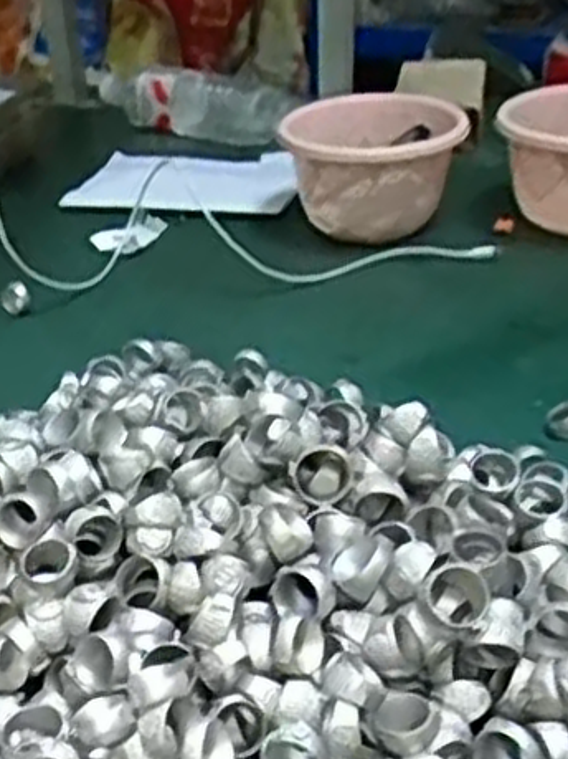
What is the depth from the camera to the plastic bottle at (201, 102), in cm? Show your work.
Opposite edges: (100, 82), (287, 114)
Physical size across the view ≈ 20.6 cm
Size in the image = √((287 − 100)² + (114 − 82)²) = 190 px
Focal length ≈ 1100 px
Depth = focal length × physical size / size in the image = 1100 × 20.6 / 190 = 119.3 cm
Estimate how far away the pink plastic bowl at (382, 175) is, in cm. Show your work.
Opposite edges: (277, 131), (470, 131)
Physical size across the view ≈ 16.4 cm
Size in the image = 470 − 277 = 193 px
Depth = focal length × physical size / size in the image = 1100 × 16.4 / 193 = 93.5 cm
